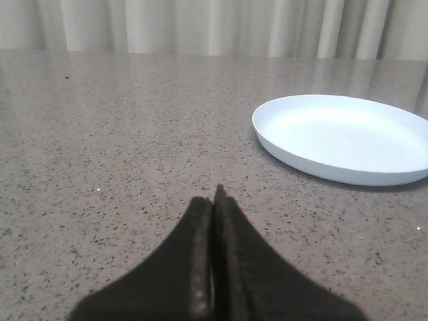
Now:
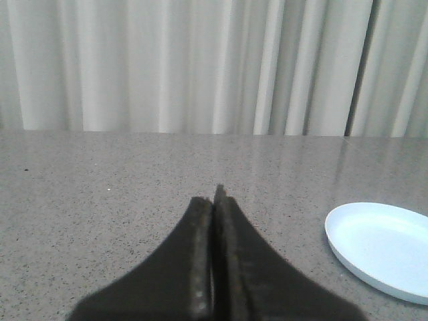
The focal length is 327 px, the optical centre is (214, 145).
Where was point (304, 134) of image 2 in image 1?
[378, 60]
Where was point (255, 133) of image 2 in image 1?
[318, 57]
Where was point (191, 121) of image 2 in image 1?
[244, 43]
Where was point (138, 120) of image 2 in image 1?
[186, 41]
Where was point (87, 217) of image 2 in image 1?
[130, 115]
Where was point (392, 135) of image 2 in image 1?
out of view
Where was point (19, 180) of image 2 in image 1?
[60, 86]
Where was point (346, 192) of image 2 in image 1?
out of view
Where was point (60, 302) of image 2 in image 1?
[97, 183]
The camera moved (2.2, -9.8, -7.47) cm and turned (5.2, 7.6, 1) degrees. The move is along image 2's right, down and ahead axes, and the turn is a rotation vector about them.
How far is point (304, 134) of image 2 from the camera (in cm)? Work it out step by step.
In image 1: (378, 60)
Lens distortion: small
Without the rotation = (378, 60) rotated by (-5.2, -7.6, -1) degrees = (323, 92)
Shift in y = 92 - 134 = -42 px
Pixels from centre = 92 - 145 = -53 px
Depth = (focal length * move down - pixels from centre * move ahead) / shift = (327 * (-9.8) - (-53) * (-7.47)) / (-42) = (-3204.6 - 395.91) / (-42) = -3600.51 / (-42) = 85.7 cm
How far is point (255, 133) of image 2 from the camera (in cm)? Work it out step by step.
In image 1: (318, 57)
Lens distortion: small
Without the rotation = (318, 57) rotated by (-5.2, -7.6, -1) degrees = (269, 89)
Shift in y = 89 - 133 = -44 px
Pixels from centre = 89 - 145 = -56 px
Depth = (focal length * move down - pixels from centre * move ahead) / shift = (327 * (-9.8) - (-56) * (-7.47)) / (-44) = (-3204.6 - 418.32) / (-44) = -3622.92 / (-44) = 82.3 cm
